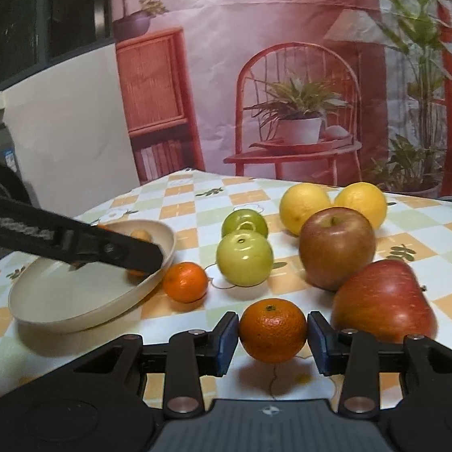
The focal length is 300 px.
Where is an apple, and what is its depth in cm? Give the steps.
Position in the image: (336, 237)
Edges: (304, 268), (366, 218)
Size in pixels = sqrt((366 - 304)^2 + (268 - 218)^2) = 80 px
Actual size ≈ 6.0 cm
Depth = focal length * actual size / size in pixels = 300 * 6.0 / 80 = 22.5 cm
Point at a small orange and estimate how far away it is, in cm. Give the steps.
Position in the image: (271, 324)
Edges: (272, 298), (272, 363)
Size in pixels = 363 - 298 = 65 px
Actual size ≈ 3.2 cm
Depth = focal length * actual size / size in pixels = 300 * 3.2 / 65 = 14.8 cm
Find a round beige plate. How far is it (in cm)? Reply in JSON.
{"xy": [56, 297], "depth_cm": 25.3}
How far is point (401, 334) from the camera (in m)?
0.130
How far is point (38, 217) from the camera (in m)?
0.154
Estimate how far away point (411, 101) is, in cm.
92.6
